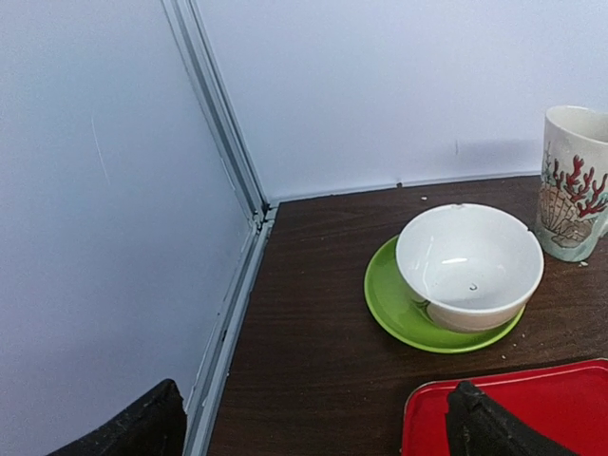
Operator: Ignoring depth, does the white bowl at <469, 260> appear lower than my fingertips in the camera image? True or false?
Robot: False
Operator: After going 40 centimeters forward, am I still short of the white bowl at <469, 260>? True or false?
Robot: False
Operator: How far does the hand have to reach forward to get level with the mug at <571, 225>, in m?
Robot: Approx. 0.156 meters
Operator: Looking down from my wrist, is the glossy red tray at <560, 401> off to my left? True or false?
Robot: False
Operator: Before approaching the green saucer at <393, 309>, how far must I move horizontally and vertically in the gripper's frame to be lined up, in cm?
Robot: 6.8 centimeters to the right, then 7.9 centimeters down
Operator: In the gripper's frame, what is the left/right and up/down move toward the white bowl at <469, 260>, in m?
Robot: 0.142 meters to the right, then 0.043 meters down
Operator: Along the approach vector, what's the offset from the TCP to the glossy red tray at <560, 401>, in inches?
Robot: Approx. 1.6 inches
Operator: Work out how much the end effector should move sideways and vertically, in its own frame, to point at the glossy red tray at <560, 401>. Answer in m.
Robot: 0.185 meters to the right, then 0.094 meters down
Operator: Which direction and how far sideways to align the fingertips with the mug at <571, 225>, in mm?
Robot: 241 millimeters to the right
